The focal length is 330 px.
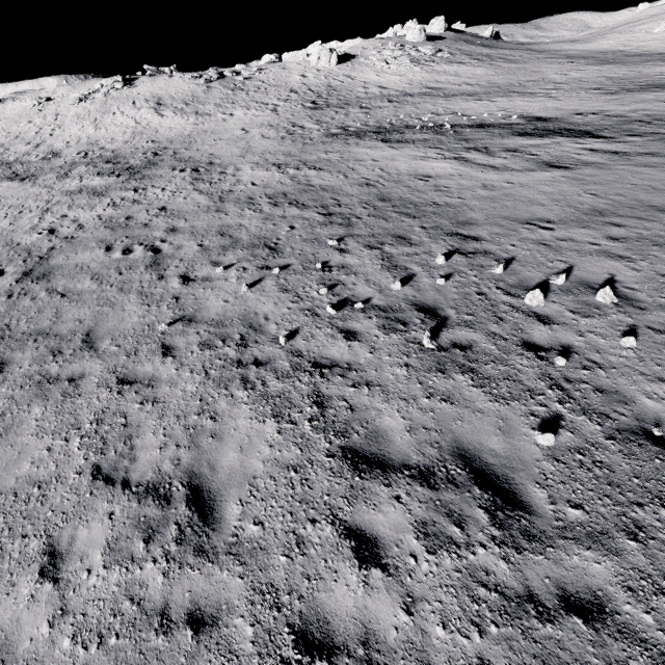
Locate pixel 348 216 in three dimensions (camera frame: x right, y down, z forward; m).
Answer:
(0.61, -4.41, 12.66)

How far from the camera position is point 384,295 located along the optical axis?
835cm

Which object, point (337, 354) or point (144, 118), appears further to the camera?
point (144, 118)

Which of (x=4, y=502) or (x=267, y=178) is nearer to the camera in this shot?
(x=4, y=502)

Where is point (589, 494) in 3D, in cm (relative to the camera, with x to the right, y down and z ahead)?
(334, 210, 432)

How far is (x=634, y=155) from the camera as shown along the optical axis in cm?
1480

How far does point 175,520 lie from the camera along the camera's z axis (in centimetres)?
464

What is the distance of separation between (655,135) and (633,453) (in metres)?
20.7

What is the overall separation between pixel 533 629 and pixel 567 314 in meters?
5.84

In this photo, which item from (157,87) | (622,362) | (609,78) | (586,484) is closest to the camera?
(586,484)

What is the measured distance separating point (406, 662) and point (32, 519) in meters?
5.41

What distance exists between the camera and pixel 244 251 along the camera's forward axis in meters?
11.2

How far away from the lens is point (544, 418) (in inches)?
206

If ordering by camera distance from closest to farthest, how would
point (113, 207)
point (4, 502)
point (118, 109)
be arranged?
1. point (4, 502)
2. point (113, 207)
3. point (118, 109)

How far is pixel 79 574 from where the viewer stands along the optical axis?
4250 millimetres

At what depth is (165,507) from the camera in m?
4.79

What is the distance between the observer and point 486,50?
54.2 metres

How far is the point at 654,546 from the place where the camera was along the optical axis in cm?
382

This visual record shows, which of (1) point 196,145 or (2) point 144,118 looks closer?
(1) point 196,145

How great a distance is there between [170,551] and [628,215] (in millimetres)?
14371

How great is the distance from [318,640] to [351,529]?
1.13m

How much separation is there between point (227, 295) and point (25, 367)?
15.8 feet

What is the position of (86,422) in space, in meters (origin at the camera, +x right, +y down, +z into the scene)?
(-4.59, 1.68, 6.21)
